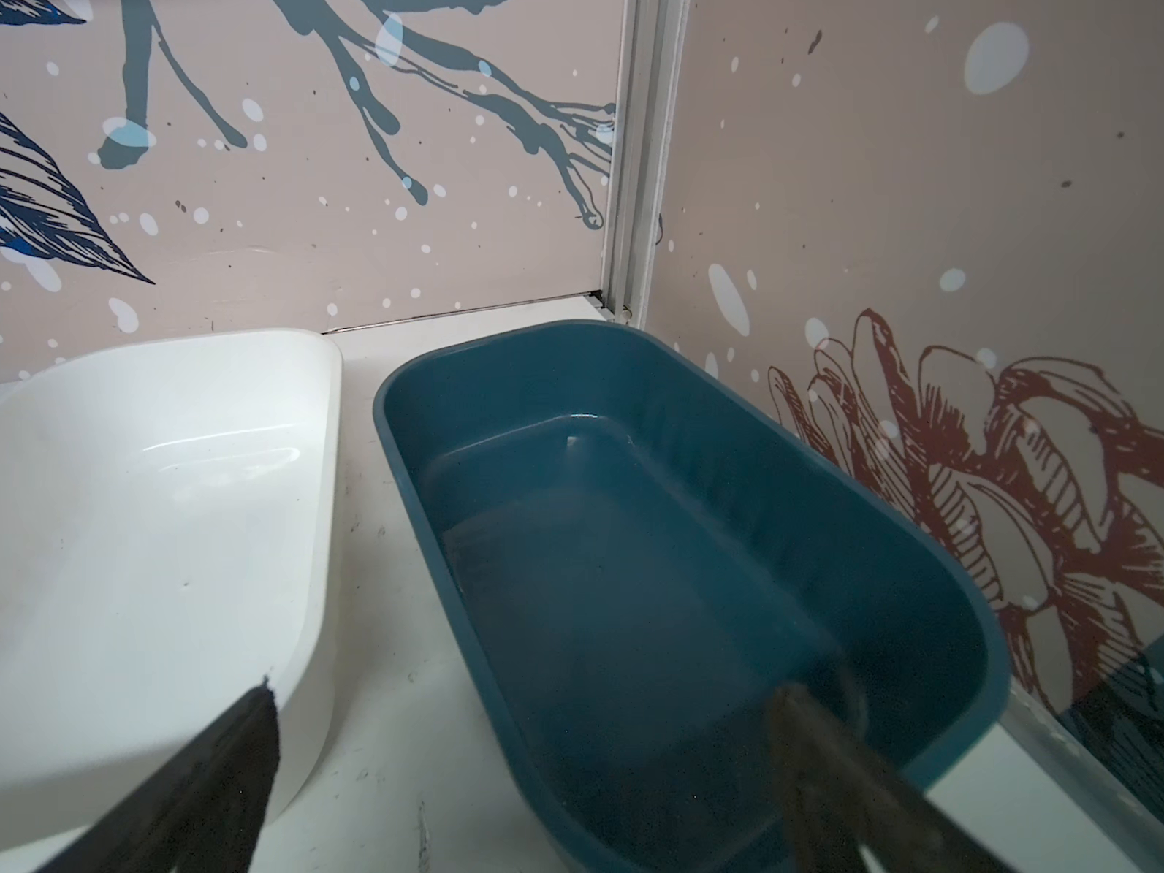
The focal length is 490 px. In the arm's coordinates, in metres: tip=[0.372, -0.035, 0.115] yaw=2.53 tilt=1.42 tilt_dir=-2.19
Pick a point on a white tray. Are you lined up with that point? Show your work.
White tray: pixel (85, 582)
Spot straight below the gripper: below the image
Offset right in the image ~ -0.209 m
Offset up in the image ~ 0.101 m
Image right, in the arm's axes = (cos(yaw), sin(yaw)) = (cos(2.53), sin(2.53)) = (-0.819, 0.574)
Image up, in the arm's axes = (-sin(yaw), cos(yaw)) = (-0.574, -0.819)
Move = offset right * image right + offset up * image up = -0.209 * (-0.819, 0.574) + 0.101 * (-0.574, -0.819) = (0.113, -0.203) m
Target = tip + move = (0.372, -0.035) + (0.113, -0.203) = (0.485, -0.238) m
Length of the move = sqrt(0.113**2 + (-0.203)**2) = 0.232 m
Lined up (within 0.02 m)? 0.232 >= 0.02, so no
